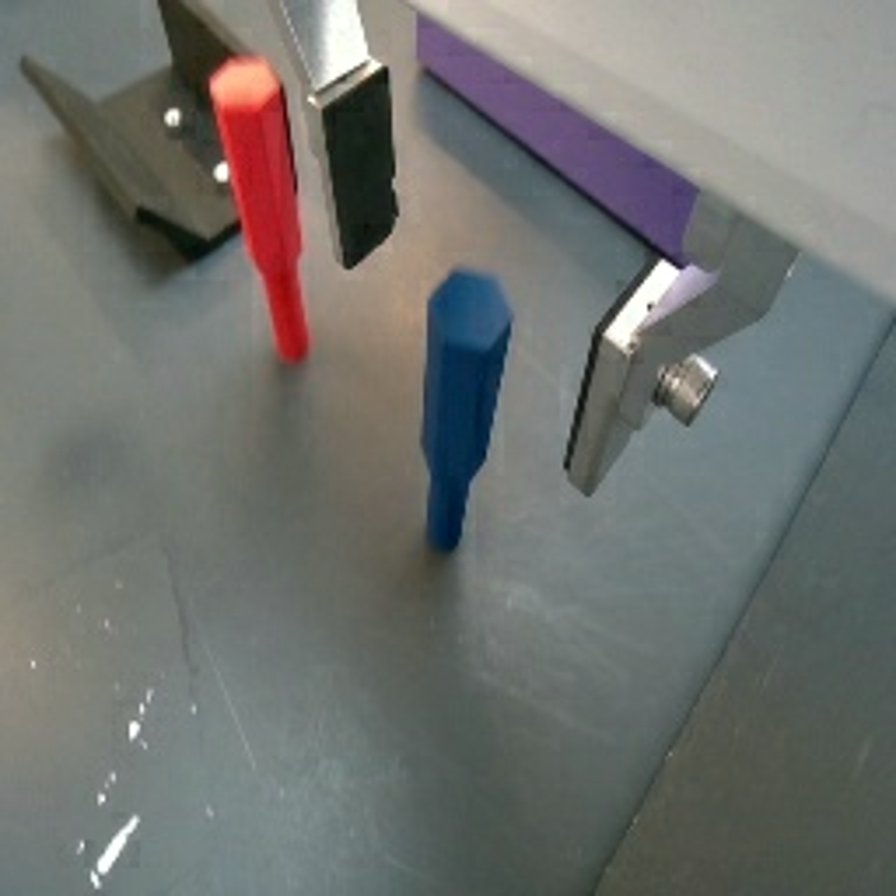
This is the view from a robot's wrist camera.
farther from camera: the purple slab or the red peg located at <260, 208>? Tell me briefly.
The more distant is the purple slab.
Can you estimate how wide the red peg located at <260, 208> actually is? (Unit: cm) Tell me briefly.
2.2 centimeters
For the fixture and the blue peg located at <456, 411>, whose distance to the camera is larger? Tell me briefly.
Looks like the fixture.
